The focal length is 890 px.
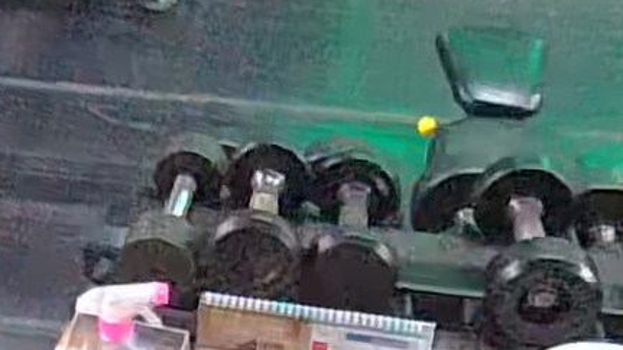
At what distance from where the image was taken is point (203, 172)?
117.8cm

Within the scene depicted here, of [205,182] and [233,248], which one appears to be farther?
[205,182]

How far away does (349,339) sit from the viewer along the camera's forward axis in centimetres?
96.9

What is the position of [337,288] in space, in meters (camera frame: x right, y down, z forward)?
(0.030, 0.131, 1.020)

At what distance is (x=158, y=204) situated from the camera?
3.744ft

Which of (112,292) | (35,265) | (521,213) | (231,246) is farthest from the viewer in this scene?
(35,265)

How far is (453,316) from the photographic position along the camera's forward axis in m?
1.046

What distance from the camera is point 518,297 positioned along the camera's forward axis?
1.022 m

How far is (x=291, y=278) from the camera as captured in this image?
100.8 centimetres

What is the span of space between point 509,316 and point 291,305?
25.7 centimetres

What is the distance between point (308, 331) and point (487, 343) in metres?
0.221

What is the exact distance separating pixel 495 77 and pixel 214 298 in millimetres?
1622

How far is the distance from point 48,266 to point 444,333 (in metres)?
1.518

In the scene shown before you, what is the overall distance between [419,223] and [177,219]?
2.299 feet

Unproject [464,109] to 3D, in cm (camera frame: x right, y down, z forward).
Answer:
(40.5, -17.3, 239.7)

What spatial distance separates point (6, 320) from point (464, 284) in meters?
1.542

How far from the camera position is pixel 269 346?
37.79 inches

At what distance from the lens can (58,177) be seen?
2.473 metres

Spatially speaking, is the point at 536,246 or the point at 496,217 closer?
the point at 536,246

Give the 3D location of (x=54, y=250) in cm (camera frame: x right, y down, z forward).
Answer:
(-68.4, 20.2, 231.9)

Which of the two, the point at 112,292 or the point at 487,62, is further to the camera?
the point at 487,62

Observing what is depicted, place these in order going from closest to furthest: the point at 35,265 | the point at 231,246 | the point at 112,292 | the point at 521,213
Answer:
the point at 112,292 < the point at 231,246 < the point at 521,213 < the point at 35,265

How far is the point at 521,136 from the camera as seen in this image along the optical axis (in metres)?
2.404
